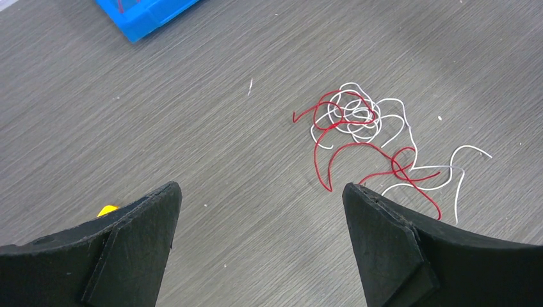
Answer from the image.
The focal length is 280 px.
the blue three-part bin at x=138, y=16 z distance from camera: 32.8 cm
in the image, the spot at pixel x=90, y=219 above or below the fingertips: Below
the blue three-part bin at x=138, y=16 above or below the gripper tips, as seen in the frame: Above
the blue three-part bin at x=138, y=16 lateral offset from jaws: Left 15.5 cm
